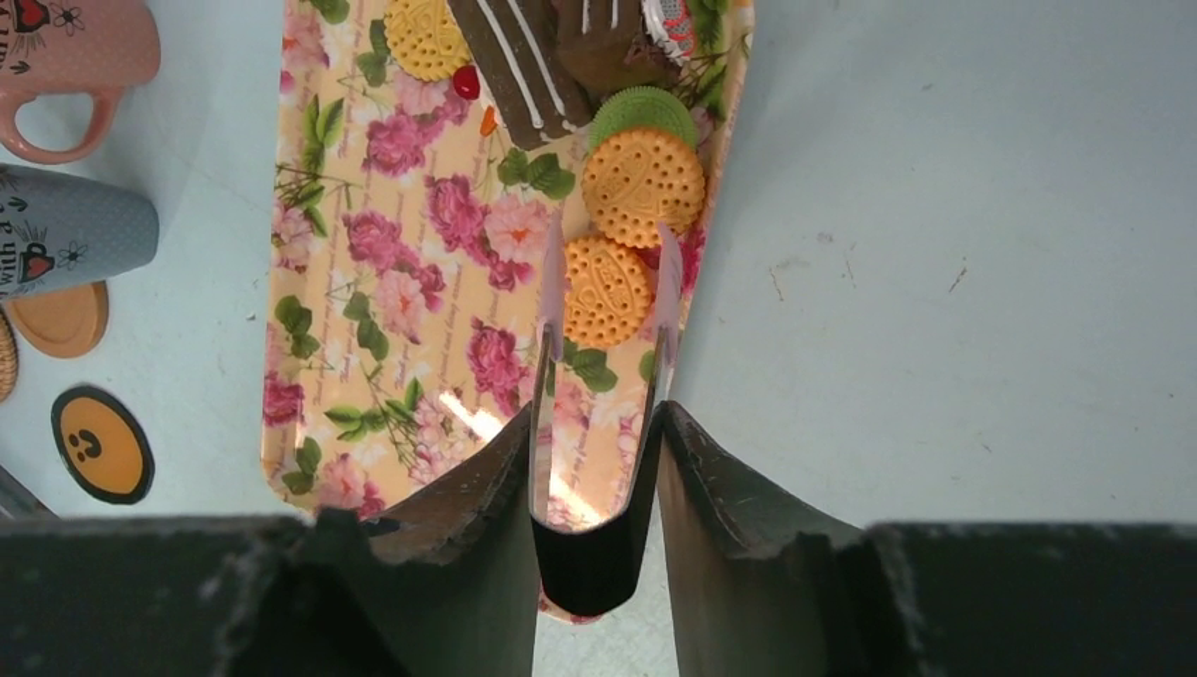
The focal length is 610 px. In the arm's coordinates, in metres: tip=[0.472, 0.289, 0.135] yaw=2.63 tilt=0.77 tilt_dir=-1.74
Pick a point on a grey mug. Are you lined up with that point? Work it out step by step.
Grey mug: pixel (76, 222)
Where the gripper would land if lowered vertically: (693, 332)
Error right in the picture ≈ -0.304 m
Error up in the picture ≈ 0.053 m
Picture right, in the arm's axes = (cos(yaw), sin(yaw)) = (cos(2.63), sin(2.63)) = (-0.872, 0.490)
Picture up, in the arm's axes = (-sin(yaw), cos(yaw)) = (-0.490, -0.872)
Move = error right × picture right + error up × picture up = -0.304 × (-0.872, 0.490) + 0.053 × (-0.490, -0.872) = (0.239, -0.195) m
Goal = tip + move = (0.472, 0.289) + (0.239, -0.195) = (0.711, 0.094) m
Length of the move = √(0.239² + (-0.195)²) = 0.308 m
Lined up (within 0.02 m)? 0.308 ≥ 0.02, so no
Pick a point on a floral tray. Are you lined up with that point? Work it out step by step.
Floral tray: pixel (417, 208)
Where the gripper would land if lowered vertically: (693, 332)
Error right in the picture ≈ -0.132 m
Error up in the picture ≈ 0.057 m
Picture right, in the arm's axes = (cos(yaw), sin(yaw)) = (cos(2.63), sin(2.63)) = (-0.872, 0.490)
Picture up, in the arm's axes = (-sin(yaw), cos(yaw)) = (-0.490, -0.872)
Move = error right × picture right + error up × picture up = -0.132 × (-0.872, 0.490) + 0.057 × (-0.490, -0.872) = (0.087, -0.114) m
Goal = tip + move = (0.472, 0.289) + (0.087, -0.114) = (0.559, 0.175) m
Length of the move = √(0.087² + (-0.114)²) = 0.143 m
Lined up (within 0.02 m)? 0.143 ≥ 0.02, so no
